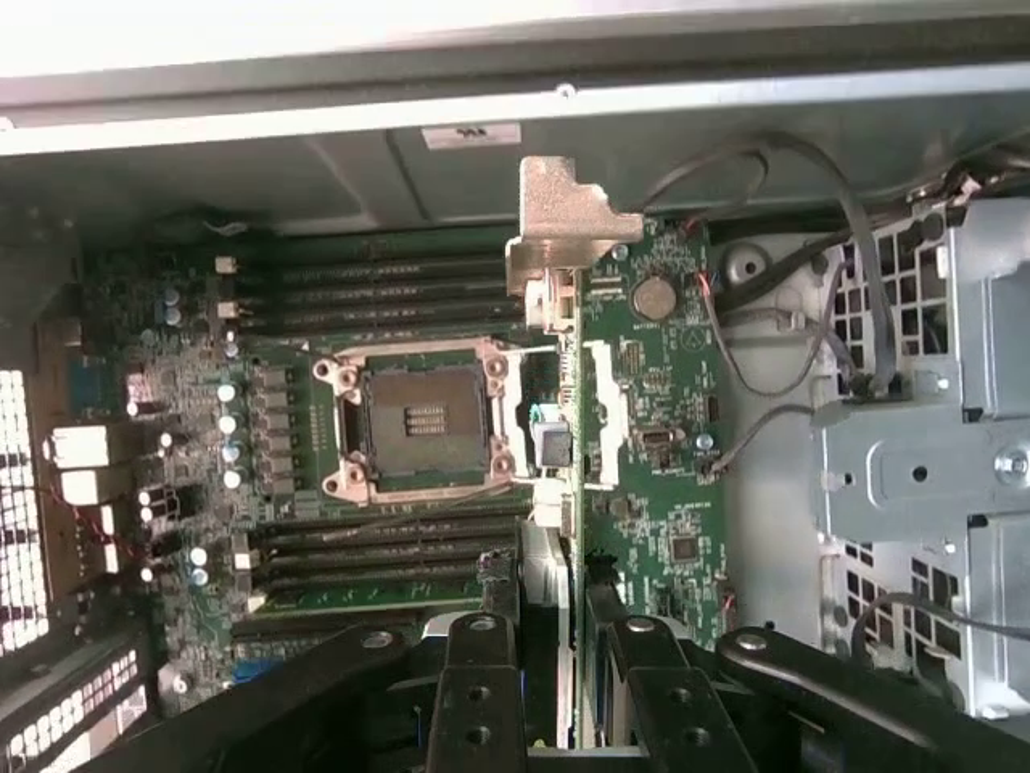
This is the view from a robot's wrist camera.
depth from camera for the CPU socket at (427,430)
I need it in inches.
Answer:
It's about 12.0 in away.
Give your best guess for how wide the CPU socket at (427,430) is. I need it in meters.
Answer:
The CPU socket at (427,430): about 0.084 m.
